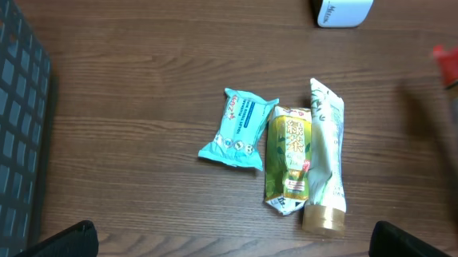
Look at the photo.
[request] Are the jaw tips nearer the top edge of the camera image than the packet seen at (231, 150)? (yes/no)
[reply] No
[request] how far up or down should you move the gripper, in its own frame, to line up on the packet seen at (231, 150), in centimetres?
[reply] Down 8.6 cm
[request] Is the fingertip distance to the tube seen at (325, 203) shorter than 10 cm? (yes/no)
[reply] No
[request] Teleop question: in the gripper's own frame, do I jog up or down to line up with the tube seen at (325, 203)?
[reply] Down
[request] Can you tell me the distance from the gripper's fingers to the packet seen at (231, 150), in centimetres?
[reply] 24.9 cm
